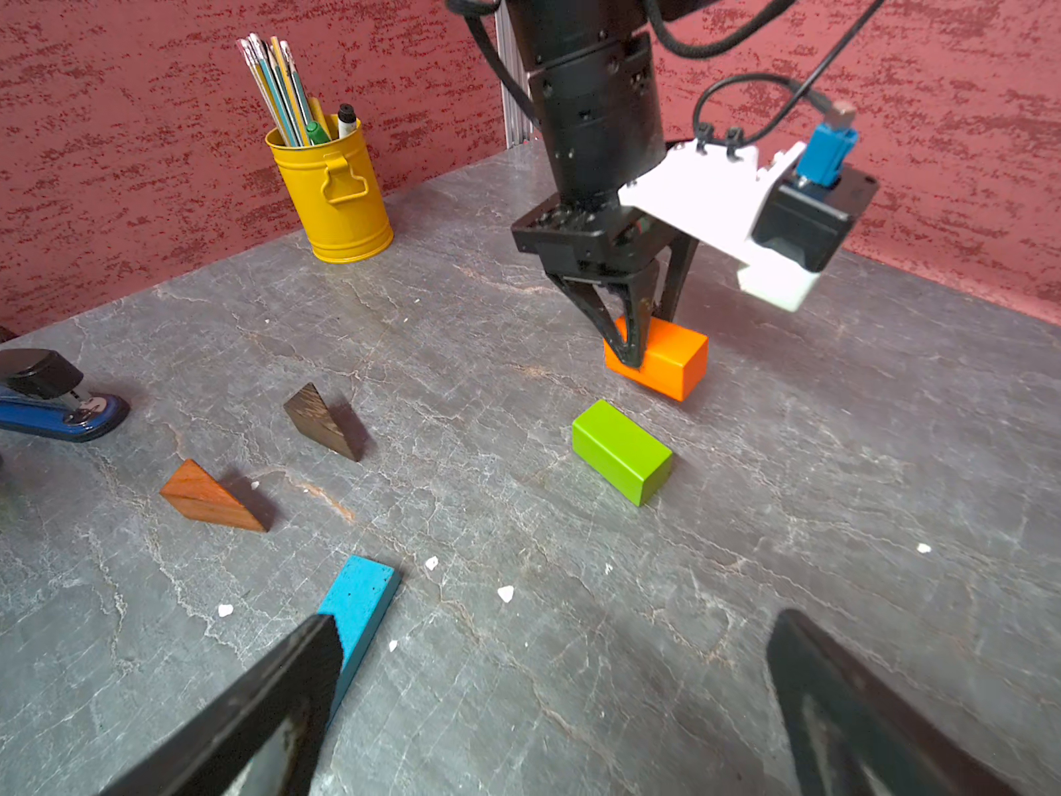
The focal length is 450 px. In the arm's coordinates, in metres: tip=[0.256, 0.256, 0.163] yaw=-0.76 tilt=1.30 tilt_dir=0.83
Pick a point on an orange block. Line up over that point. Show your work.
Orange block: at (676, 357)
Spot straight below the gripper: (572, 784)
Offset right in the image ≈ 0.069 m
Offset up in the image ≈ 0.172 m
Image right, in the arm's axes = (cos(yaw), sin(yaw)) = (cos(-0.76), sin(-0.76)) = (0.725, -0.689)
Image up, in the arm's axes = (-sin(yaw), cos(yaw)) = (0.689, 0.725)
Move = offset right × image right + offset up × image up = 0.069 × (0.725, -0.689) + 0.172 × (0.689, 0.725) = (0.169, 0.077) m
Target = tip + move = (0.256, 0.256) + (0.169, 0.077) = (0.425, 0.333) m
Length of the move = √(0.169² + 0.077²) = 0.186 m
Already lined up (within 0.02 m)? 0.186 ≥ 0.02, so no
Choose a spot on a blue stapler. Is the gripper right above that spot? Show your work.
Blue stapler: at (18, 388)
Spot straight below the gripper: (572, 784)
Offset right in the image ≈ -0.386 m
Offset up in the image ≈ 0.196 m
Image right, in the arm's axes = (cos(yaw), sin(yaw)) = (cos(-0.76), sin(-0.76)) = (0.725, -0.689)
Image up, in the arm's axes = (-sin(yaw), cos(yaw)) = (0.689, 0.725)
Move = offset right × image right + offset up × image up = -0.386 × (0.725, -0.689) + 0.196 × (0.689, 0.725) = (-0.145, 0.408) m
Target = tip + move = (0.256, 0.256) + (-0.145, 0.408) = (0.111, 0.664) m
Length of the move = √((-0.145)² + 0.408²) = 0.433 m
Lined up (within 0.02 m)? 0.433 ≥ 0.02, so no
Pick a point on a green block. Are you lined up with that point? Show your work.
Green block: at (619, 449)
Spot straight below the gripper: (572, 784)
Offset right in the image ≈ 0.035 m
Offset up in the image ≈ 0.146 m
Image right, in the arm's axes = (cos(yaw), sin(yaw)) = (cos(-0.76), sin(-0.76)) = (0.725, -0.689)
Image up, in the arm's axes = (-sin(yaw), cos(yaw)) = (0.689, 0.725)
Move = offset right × image right + offset up × image up = 0.035 × (0.725, -0.689) + 0.146 × (0.689, 0.725) = (0.126, 0.082) m
Target = tip + move = (0.256, 0.256) + (0.126, 0.082) = (0.382, 0.338) m
Length of the move = √(0.126² + 0.082²) = 0.150 m
Lined up (within 0.02 m)? 0.150 ≥ 0.02, so no
